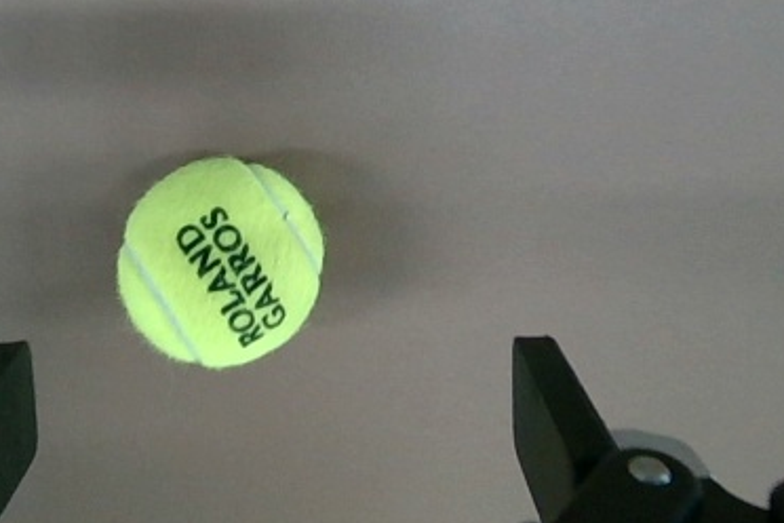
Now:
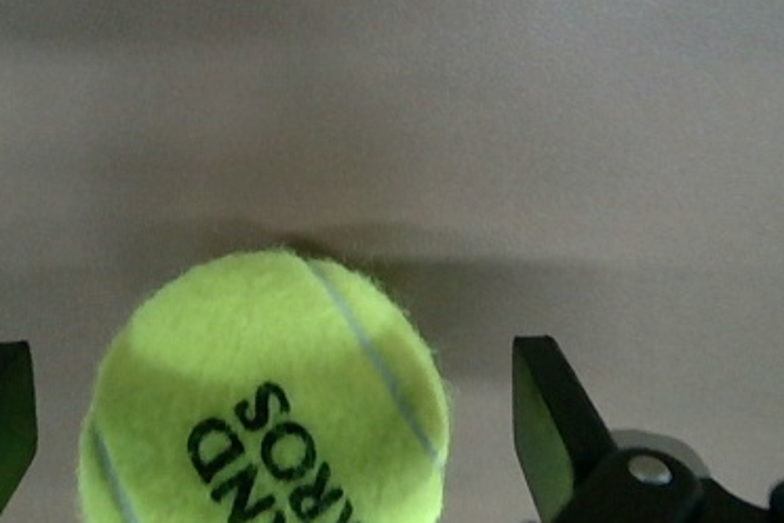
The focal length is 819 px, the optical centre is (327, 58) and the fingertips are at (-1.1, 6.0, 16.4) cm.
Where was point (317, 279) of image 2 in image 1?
[246, 167]
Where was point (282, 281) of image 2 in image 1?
[226, 166]
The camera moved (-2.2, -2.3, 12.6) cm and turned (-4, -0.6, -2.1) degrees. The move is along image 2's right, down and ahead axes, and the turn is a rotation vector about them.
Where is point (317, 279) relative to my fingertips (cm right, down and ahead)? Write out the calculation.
Match in image 1: (246, 167)
Lens distortion: small
Corrected for the turn = (246, 167) rotated by (4, 0.6, 2.1) degrees = (252, 106)
Parallax in y = 106 - 279 = -173 px
Pixels from centre = 106 - 58 = 48 px
Depth = (focal length * move down - pixels from centre * move ahead) / parallax = (819 * (-2.3) - 48 * 12.6) / (-173) = (-1883.7 - 604.8) / (-173) = -2488.5 / (-173) = 14.4 cm
Right of the camera = (x - centre x) * depth / focal length = (317 - 327) * 14.4 / 819 = -0.2 cm
Down from the camera = (y - centre y) * depth / focal length = (279 - 58) * 14.4 / 819 = 3.9 cm
Offset = (right, down, depth) - fingertips = (-0.2, 3.9, 14.4) - (-1.1, 6.0, 16.4) = (0.9, -2.1, -2.0) cm
Between the fingers? no
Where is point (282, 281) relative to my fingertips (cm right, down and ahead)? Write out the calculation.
Match in image 1: (226, 166)
Lens distortion: small
Corrected for the turn = (226, 166) rotated by (4, 0.6, 2.1) degrees = (233, 105)
Parallax in y = 105 - 281 = -176 px
Pixels from centre = 105 - 58 = 47 px
Depth = (focal length * move down - pixels from centre * move ahead) / parallax = (819 * (-2.3) - 47 * 12.6) / (-176) = (-1883.7 - 592.2) / (-176) = -2475.9 / (-176) = 14.1 cm
Right of the camera = (x - centre x) * depth / focal length = (282 - 327) * 14.1 / 819 = -0.8 cm
Down from the camera = (y - centre y) * depth / focal length = (281 - 58) * 14.1 / 819 = 3.8 cm
Offset = (right, down, depth) - fingertips = (-0.8, 3.8, 14.1) - (-1.1, 6.0, 16.4) = (0.3, -2.2, -2.3) cm
Between the fingers? no
